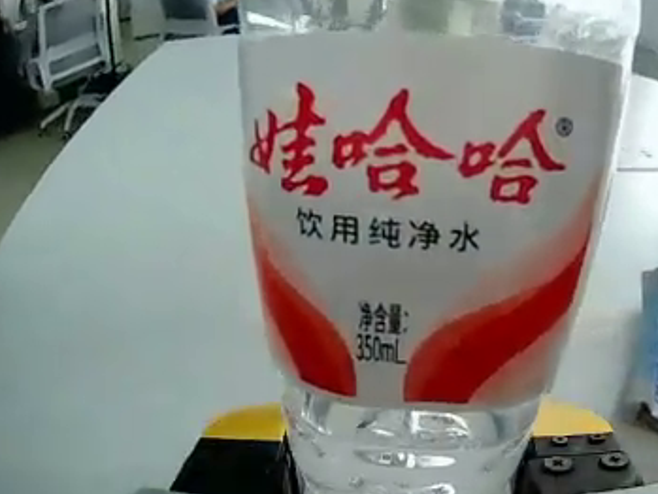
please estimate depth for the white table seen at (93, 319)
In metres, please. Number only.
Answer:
0.200
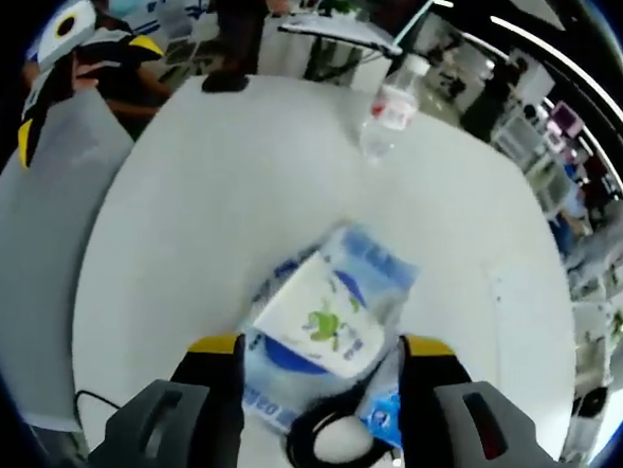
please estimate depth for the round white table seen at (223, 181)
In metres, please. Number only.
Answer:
0.254
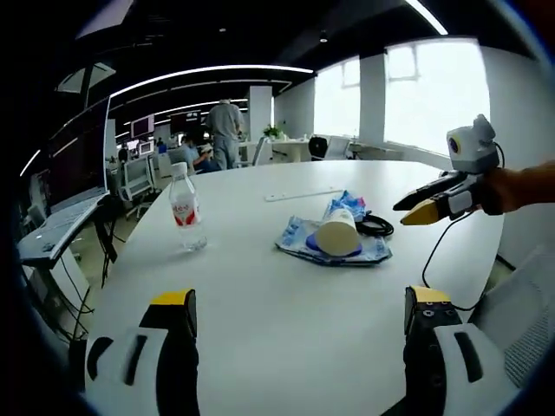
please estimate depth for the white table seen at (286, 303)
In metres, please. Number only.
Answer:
0.234
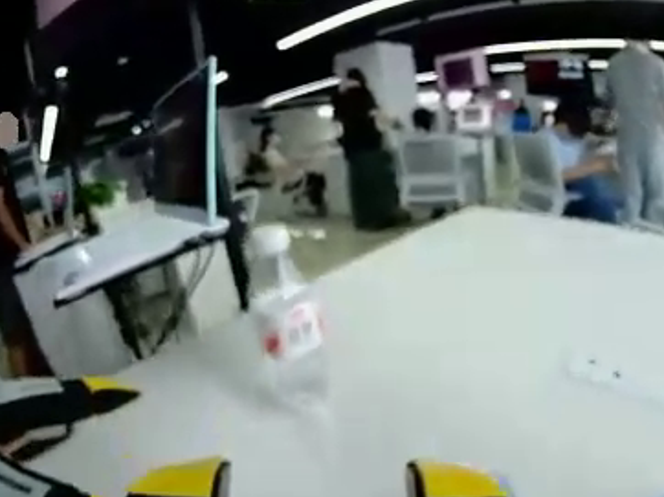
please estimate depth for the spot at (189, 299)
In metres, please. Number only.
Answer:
1.888
